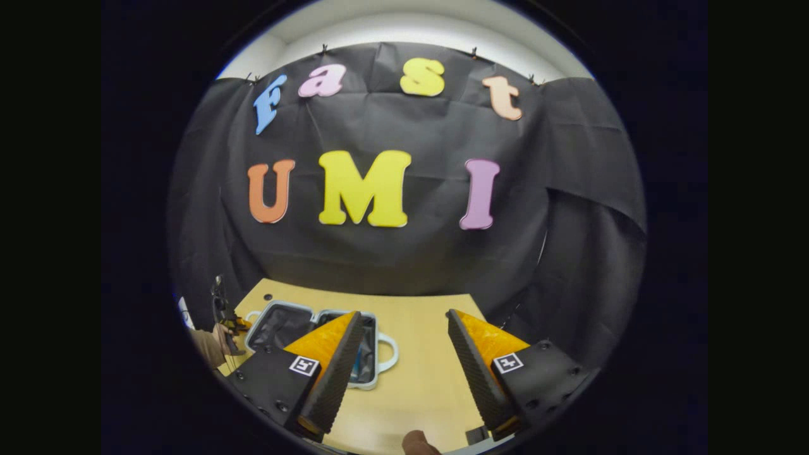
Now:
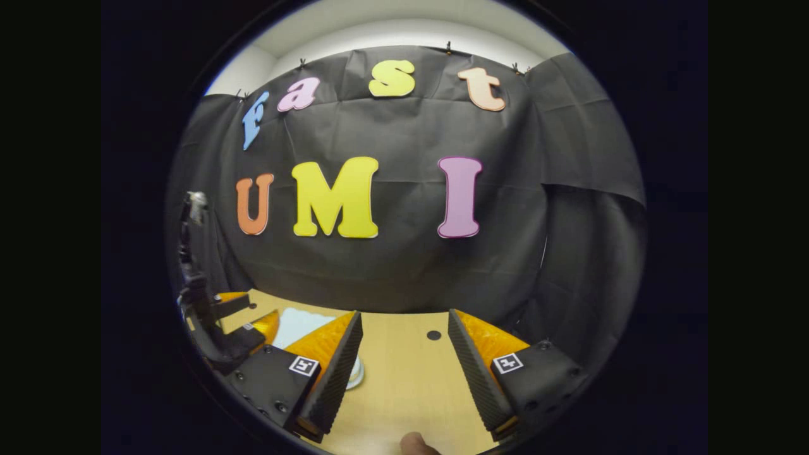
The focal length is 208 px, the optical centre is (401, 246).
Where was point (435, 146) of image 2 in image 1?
[461, 147]
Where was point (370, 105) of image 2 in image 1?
[401, 101]
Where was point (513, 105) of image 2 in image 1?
[528, 116]
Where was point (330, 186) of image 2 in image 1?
[362, 176]
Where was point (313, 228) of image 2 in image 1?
[341, 216]
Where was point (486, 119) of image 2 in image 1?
[506, 127]
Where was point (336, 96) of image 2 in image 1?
[365, 87]
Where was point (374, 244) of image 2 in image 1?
[401, 232]
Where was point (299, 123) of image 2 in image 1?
[326, 110]
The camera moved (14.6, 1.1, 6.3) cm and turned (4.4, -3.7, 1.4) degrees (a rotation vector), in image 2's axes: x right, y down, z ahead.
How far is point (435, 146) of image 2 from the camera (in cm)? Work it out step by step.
Match in image 1: (461, 147)
Lens distortion: too large to triangulate
Depth ≈ 64.1 cm
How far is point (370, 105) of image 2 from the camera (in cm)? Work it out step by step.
Match in image 1: (401, 101)
Lens distortion: too large to triangulate
Depth ≈ 59.7 cm
